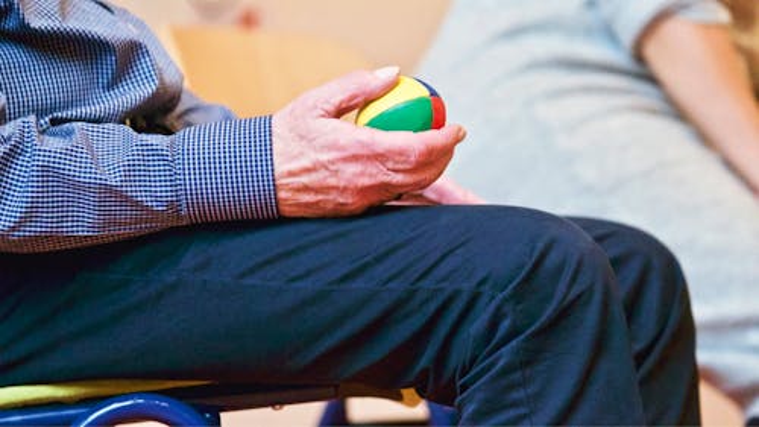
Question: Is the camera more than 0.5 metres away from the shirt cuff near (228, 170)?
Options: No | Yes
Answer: Yes

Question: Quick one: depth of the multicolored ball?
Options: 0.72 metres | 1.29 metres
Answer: 1.29 metres

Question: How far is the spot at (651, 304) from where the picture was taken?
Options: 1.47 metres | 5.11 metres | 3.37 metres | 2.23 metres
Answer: 1.47 metres

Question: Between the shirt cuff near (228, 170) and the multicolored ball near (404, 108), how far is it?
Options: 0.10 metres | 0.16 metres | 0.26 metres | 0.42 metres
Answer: 0.16 metres

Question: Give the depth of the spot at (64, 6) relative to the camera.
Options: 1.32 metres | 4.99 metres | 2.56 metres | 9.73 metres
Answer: 1.32 metres

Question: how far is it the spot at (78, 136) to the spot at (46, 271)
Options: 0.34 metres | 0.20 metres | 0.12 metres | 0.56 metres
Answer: 0.12 metres

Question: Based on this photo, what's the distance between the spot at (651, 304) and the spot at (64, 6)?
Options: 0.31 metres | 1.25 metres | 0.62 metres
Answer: 0.62 metres

